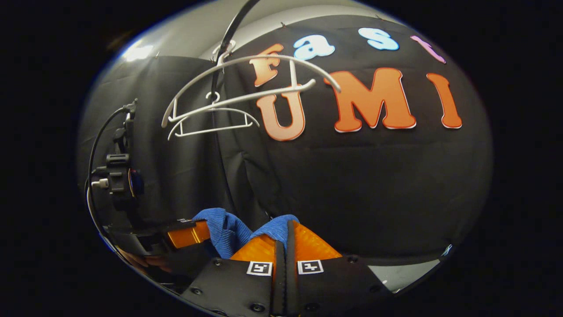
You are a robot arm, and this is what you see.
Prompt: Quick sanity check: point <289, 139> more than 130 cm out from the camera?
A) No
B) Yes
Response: A

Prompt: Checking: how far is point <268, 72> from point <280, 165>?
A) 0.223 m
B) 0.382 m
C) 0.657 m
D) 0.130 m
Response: C

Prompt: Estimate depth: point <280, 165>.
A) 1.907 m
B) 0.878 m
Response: B

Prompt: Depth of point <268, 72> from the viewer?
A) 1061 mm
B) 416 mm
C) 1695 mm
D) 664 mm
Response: D

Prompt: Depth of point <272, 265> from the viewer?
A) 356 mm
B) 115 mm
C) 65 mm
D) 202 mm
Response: C

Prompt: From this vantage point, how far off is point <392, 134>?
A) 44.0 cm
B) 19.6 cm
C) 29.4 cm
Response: A

